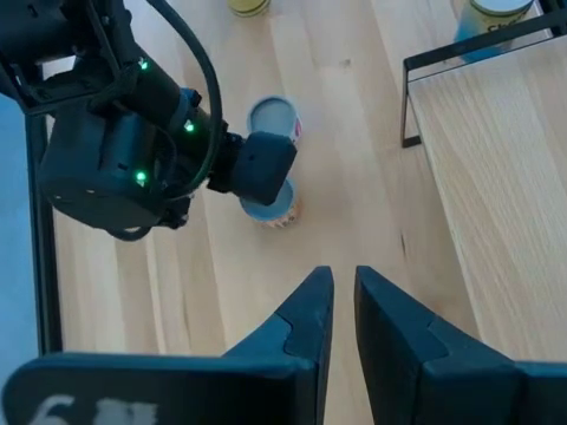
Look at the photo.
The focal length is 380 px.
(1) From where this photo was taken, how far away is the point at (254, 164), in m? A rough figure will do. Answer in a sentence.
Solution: Relative to the camera, the point at (254, 164) sits at a depth of 0.33 m.
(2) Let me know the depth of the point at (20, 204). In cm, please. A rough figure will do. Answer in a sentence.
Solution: Measured from the camera, the point at (20, 204) is 176 cm away.
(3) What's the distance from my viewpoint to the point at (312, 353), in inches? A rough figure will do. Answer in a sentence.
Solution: Seen from the camera, the point at (312, 353) lies at a depth of 2 in.
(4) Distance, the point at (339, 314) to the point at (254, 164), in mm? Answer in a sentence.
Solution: A straight line from the point at (339, 314) to the point at (254, 164) would be 221 mm long.
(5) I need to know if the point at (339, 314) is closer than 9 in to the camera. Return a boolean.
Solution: false
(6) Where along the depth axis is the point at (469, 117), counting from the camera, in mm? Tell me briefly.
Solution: The point at (469, 117) is at a depth of 304 mm.
